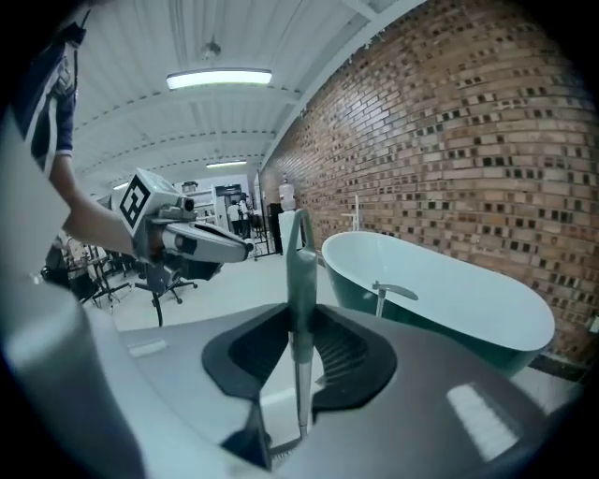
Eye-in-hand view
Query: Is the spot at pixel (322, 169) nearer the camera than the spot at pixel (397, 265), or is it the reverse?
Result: When the spot at pixel (322, 169) and the spot at pixel (397, 265) are compared by distance to the camera, the closer is the spot at pixel (397, 265).
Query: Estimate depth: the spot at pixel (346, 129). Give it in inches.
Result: The camera sees the spot at pixel (346, 129) at a depth of 46.3 inches.
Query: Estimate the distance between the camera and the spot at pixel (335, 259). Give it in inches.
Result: The photo places the spot at pixel (335, 259) at a depth of 31.7 inches.
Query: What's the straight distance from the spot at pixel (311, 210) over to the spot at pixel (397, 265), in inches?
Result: The distance of the spot at pixel (311, 210) from the spot at pixel (397, 265) is about 58.5 inches.
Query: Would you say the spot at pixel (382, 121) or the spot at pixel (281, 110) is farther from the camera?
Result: Between the spot at pixel (382, 121) and the spot at pixel (281, 110), the greater distance from the camera belongs to the spot at pixel (281, 110).
